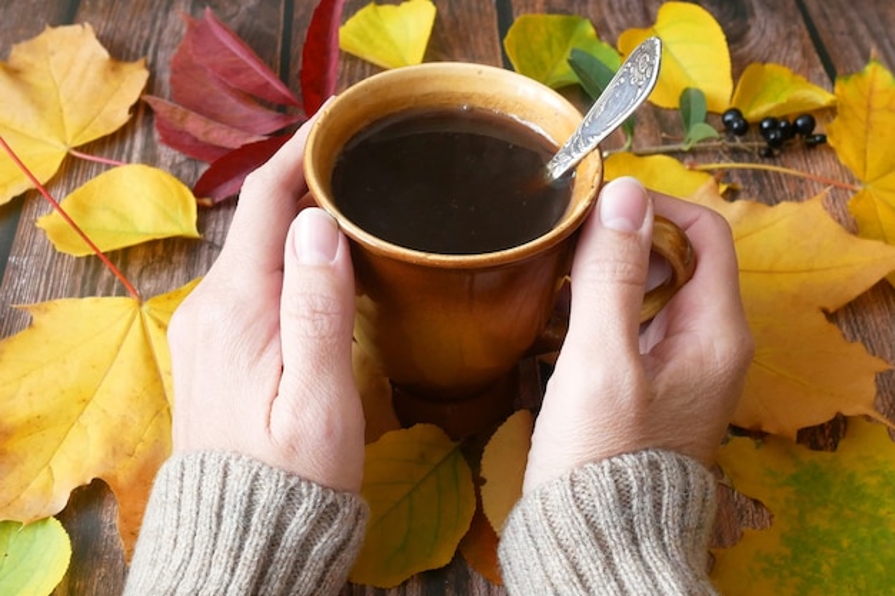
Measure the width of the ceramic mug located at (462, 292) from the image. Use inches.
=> 3.8 in
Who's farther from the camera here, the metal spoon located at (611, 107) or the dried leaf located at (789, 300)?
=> the dried leaf
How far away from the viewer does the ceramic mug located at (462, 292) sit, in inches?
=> 14.5 in
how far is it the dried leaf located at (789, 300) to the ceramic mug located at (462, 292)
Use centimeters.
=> 15.1 cm
